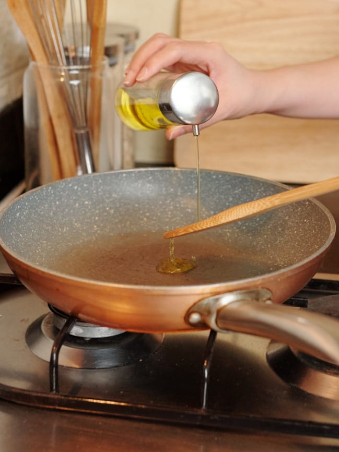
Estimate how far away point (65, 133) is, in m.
0.787
